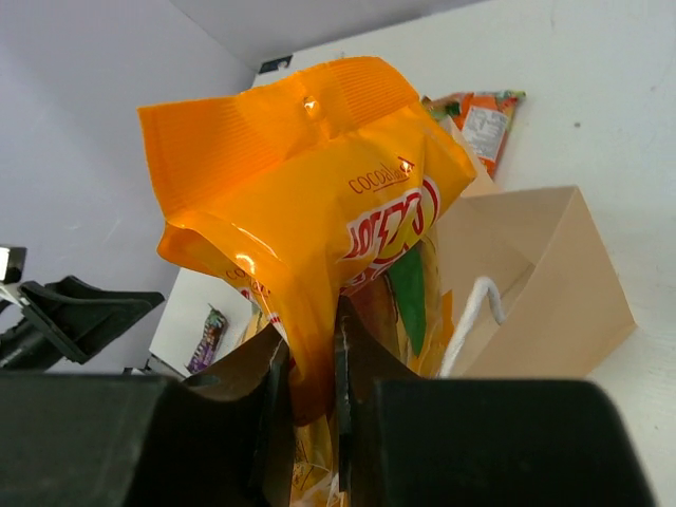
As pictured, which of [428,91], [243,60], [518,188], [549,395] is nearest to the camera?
[549,395]

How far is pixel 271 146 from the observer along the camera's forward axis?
119 millimetres

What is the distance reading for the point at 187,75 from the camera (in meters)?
0.889

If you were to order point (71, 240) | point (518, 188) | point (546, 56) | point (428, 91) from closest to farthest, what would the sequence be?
point (518, 188) → point (546, 56) → point (428, 91) → point (71, 240)

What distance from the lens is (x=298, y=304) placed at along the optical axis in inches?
3.90

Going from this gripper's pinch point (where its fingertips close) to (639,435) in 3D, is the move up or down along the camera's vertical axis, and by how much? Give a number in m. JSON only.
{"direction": "down", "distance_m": 0.133}

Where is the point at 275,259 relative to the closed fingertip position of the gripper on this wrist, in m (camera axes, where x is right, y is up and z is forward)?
(-0.009, 0.017, -0.050)

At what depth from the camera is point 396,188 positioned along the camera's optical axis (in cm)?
12.9

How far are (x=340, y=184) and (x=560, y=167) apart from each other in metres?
0.431

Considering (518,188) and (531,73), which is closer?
(518,188)

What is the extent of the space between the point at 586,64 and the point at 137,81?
78.2cm

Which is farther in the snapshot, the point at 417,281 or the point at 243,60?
the point at 243,60

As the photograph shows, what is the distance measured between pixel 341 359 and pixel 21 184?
2.763 ft

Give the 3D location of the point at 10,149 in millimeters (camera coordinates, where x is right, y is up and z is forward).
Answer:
(-554, 186, 690)

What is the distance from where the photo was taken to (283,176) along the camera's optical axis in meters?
0.114

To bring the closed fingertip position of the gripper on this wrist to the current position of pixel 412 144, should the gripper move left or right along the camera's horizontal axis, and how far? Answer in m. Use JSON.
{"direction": "right", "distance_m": 0.031}

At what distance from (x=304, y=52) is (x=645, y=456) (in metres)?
0.860

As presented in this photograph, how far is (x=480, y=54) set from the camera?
0.580 m

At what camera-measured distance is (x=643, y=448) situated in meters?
0.343

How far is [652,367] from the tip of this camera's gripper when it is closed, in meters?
0.356

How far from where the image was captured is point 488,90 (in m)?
0.553

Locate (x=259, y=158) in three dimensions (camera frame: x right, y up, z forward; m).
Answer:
(-0.022, 0.028, 0.116)

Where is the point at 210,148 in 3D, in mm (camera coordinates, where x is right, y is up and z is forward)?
(-34, 30, 110)

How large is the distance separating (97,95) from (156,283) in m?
0.391

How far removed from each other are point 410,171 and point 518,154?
424mm

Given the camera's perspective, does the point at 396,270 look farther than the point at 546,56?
No

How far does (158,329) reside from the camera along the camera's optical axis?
0.873 m
